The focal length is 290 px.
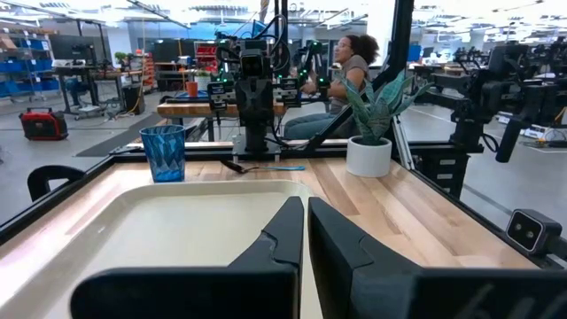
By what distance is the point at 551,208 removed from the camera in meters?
2.238

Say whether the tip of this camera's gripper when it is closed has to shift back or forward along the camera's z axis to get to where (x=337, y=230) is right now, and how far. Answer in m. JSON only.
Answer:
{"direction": "back", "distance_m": 0.033}

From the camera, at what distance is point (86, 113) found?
15.405 feet

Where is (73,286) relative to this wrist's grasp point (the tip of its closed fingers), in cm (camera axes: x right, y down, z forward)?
(-25.7, 12.7, 22.2)

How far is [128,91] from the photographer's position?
16.048ft

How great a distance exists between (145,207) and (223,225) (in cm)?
16.1

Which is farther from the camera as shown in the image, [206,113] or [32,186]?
[206,113]

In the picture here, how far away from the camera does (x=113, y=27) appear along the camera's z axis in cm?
478.1

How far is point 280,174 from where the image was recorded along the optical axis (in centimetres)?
66.5

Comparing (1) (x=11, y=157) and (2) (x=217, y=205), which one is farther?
(1) (x=11, y=157)

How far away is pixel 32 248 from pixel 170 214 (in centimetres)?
18.5

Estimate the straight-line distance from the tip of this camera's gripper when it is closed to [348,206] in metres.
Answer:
0.428

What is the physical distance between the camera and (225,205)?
515mm

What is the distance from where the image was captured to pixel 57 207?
50.5cm

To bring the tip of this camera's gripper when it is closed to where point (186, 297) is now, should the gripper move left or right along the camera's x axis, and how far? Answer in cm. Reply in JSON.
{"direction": "left", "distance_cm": 2.3}

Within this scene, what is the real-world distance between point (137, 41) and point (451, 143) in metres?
5.440

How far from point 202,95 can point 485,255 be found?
73.79 inches

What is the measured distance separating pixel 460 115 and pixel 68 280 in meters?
0.909

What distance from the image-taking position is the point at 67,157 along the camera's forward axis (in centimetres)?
317.1

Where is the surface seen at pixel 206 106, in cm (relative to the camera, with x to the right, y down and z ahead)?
(-46.2, -32.3, 168.4)

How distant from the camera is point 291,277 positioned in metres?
0.036

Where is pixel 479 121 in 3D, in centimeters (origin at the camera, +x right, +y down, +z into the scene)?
(52.5, -10.8, 76.7)

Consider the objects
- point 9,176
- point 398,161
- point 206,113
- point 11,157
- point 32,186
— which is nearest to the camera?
point 32,186

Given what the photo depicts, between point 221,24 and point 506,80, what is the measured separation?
193.29 inches

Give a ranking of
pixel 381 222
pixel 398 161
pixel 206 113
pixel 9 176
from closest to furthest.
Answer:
pixel 381 222
pixel 398 161
pixel 206 113
pixel 9 176

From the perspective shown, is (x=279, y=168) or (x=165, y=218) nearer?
(x=165, y=218)

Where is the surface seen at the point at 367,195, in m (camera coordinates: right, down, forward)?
(0.159, 0.065, 0.559)
